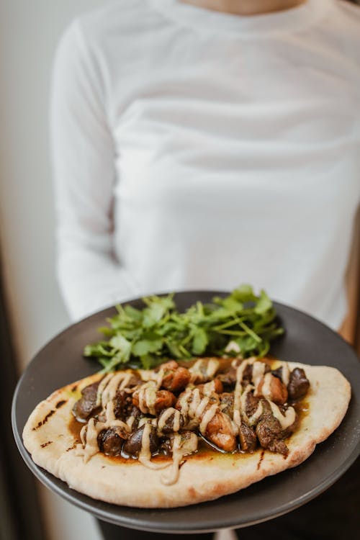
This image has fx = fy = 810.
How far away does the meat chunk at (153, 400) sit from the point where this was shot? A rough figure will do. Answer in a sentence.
The estimated depth of the meat chunk at (153, 400) from the camera is 65 cm.
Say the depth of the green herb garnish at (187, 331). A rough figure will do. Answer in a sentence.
From where the picture was taken, the green herb garnish at (187, 331) is about 76 cm away.
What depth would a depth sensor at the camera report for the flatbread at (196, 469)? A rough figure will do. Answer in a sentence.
The distance from the camera to the flatbread at (196, 469) comes out to 61 cm.
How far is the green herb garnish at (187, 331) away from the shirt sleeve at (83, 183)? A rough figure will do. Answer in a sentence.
The straight-line distance between the green herb garnish at (187, 331) and the shirt sleeve at (83, 183) is 26 cm.
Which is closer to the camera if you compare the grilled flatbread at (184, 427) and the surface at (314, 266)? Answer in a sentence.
In this photo, of the grilled flatbread at (184, 427) and the surface at (314, 266), the one closer to the camera is the grilled flatbread at (184, 427).
